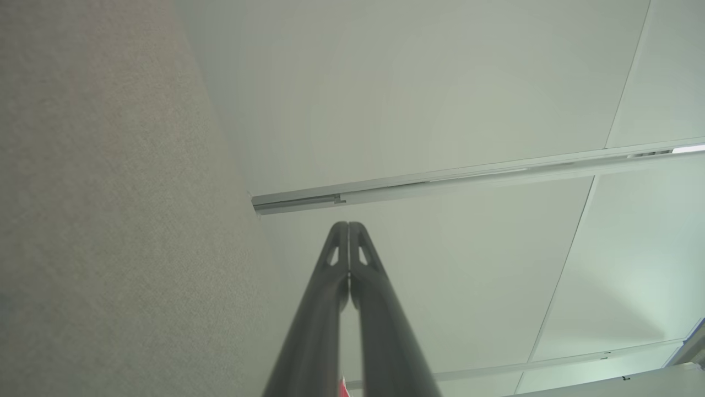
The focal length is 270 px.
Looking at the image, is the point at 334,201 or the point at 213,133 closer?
the point at 213,133

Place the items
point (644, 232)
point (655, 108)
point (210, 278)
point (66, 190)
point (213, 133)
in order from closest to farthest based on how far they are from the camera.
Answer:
point (66, 190), point (210, 278), point (213, 133), point (655, 108), point (644, 232)

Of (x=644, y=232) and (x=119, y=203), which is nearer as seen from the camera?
(x=119, y=203)

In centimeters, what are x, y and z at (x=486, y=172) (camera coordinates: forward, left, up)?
(73.0, -35.9, 10.5)

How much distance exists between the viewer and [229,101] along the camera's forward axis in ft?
2.032

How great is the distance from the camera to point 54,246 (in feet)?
0.427

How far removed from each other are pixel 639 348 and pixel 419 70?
172.0 cm

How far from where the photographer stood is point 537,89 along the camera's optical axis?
0.608 meters

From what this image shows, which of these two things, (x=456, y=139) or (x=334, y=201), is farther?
(x=334, y=201)

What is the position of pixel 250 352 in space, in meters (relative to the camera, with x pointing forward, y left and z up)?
(0.322, 0.125, -0.170)

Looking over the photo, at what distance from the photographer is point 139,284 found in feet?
0.588

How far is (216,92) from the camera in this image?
60.7 cm

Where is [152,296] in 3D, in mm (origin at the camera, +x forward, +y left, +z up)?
(189, 145, -61)

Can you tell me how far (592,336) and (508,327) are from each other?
17.47 inches

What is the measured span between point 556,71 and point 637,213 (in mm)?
599

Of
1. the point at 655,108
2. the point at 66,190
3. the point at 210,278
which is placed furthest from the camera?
the point at 655,108

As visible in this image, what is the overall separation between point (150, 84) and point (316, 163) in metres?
0.495

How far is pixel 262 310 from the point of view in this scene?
38.6 centimetres

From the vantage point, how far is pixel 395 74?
0.606m

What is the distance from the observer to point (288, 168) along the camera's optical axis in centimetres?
71.6

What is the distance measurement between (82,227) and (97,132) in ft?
0.206

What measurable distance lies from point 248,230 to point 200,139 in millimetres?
143

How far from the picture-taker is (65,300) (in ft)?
0.432
